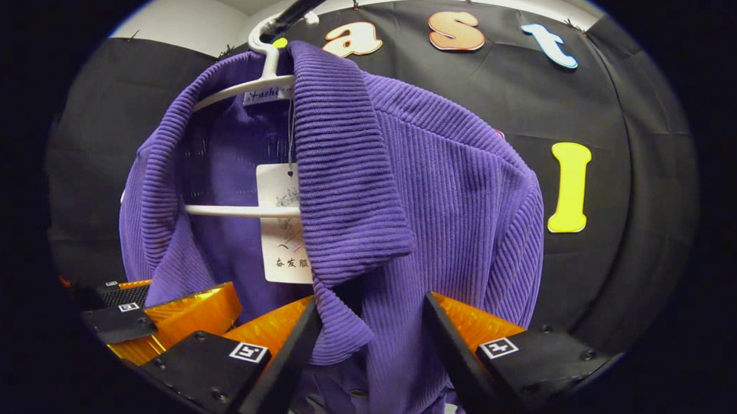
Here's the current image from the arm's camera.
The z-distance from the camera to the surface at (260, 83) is 10.7 cm.
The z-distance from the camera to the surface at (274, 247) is 13.4 cm.
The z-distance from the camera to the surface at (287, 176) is 12.8 cm.
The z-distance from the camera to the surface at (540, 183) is 43.8 cm.
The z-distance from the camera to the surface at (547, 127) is 41.3 cm.
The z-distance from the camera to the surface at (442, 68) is 50.0 cm.
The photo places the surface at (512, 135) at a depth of 45.6 cm.
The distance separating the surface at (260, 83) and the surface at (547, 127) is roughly 65.3 cm.
